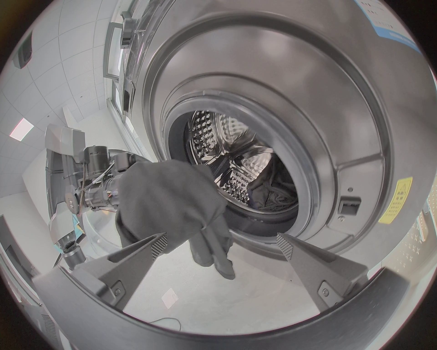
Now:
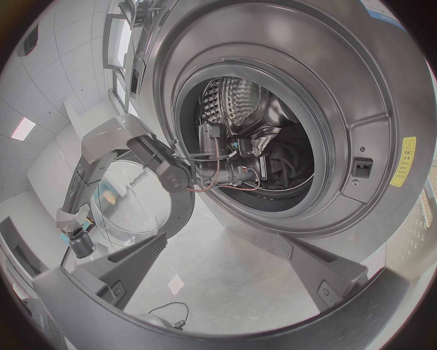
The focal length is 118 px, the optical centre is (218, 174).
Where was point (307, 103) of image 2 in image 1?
[290, 145]
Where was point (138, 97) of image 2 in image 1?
[130, 116]
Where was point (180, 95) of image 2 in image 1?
[167, 122]
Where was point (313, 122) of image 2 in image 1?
[297, 163]
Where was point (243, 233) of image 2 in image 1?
[235, 251]
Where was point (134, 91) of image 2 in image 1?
[126, 110]
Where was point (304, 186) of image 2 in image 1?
[292, 212]
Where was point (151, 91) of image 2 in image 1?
[142, 113]
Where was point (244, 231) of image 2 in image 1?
[236, 250]
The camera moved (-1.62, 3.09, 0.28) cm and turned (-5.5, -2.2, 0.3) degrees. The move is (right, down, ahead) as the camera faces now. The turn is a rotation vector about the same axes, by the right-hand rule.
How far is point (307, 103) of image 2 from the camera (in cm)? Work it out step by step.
Same point in image 1: (290, 145)
Lens distortion: too large to triangulate
Depth ≈ 8.2 cm
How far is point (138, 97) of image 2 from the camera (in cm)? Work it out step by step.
Same point in image 1: (130, 116)
Lens distortion: too large to triangulate
Depth ≈ 28.0 cm
